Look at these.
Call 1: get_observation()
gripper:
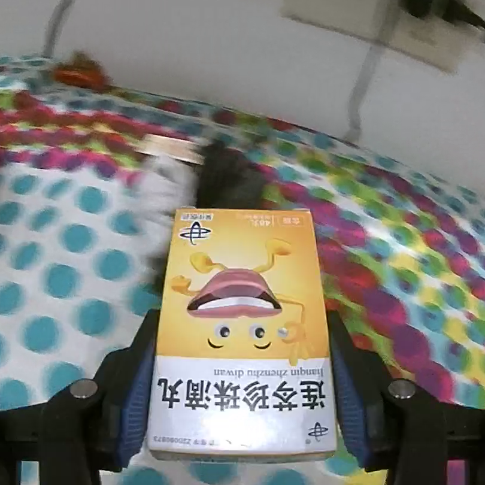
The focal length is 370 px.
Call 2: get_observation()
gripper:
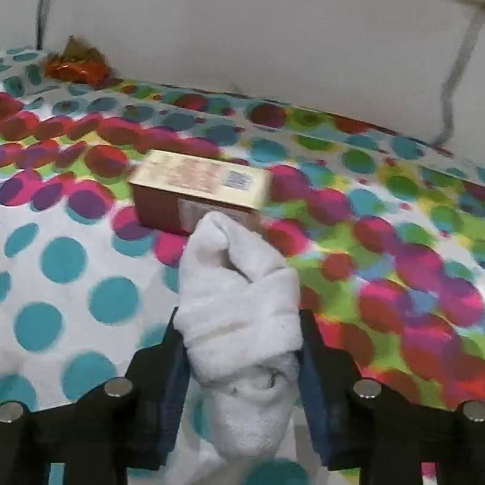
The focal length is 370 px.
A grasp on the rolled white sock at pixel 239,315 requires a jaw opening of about 32 mm.
